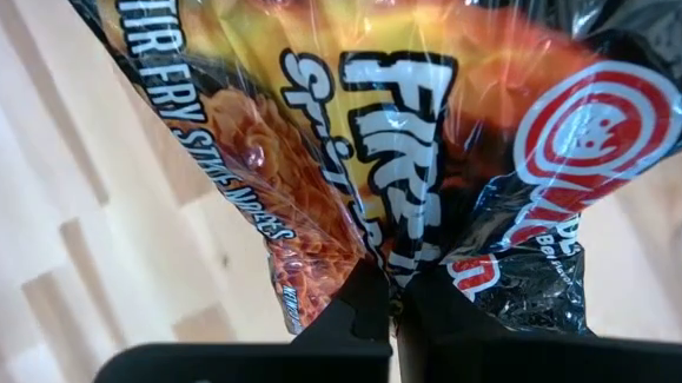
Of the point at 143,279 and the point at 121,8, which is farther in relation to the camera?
the point at 143,279

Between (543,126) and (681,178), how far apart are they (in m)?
0.292

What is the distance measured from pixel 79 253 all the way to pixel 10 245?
0.168ft

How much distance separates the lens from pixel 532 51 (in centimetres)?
6.5

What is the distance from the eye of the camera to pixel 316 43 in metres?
0.070

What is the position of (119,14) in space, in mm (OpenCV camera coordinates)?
(-42, -34, 73)

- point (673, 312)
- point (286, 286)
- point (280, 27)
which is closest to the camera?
point (280, 27)

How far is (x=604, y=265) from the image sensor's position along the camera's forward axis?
0.272 meters

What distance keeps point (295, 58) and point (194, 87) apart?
0.076ft

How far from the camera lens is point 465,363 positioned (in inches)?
1.89

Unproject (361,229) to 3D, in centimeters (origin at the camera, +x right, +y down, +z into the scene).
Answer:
(0.5, 0.9, 8.8)

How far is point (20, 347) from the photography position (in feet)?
0.887

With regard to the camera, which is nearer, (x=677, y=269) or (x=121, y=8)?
(x=121, y=8)

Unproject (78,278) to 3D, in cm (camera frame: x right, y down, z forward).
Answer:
(-19.2, 6.4, 27.2)

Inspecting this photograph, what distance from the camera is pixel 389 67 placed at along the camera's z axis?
0.068 m

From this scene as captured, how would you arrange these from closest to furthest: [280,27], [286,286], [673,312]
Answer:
[280,27], [286,286], [673,312]

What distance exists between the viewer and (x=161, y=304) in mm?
272

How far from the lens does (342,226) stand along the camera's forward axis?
3.71 inches

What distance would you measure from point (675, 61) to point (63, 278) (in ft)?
1.128

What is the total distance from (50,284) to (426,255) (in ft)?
0.989

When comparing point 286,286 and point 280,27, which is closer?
point 280,27

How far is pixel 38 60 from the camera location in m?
0.278

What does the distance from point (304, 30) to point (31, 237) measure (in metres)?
0.306
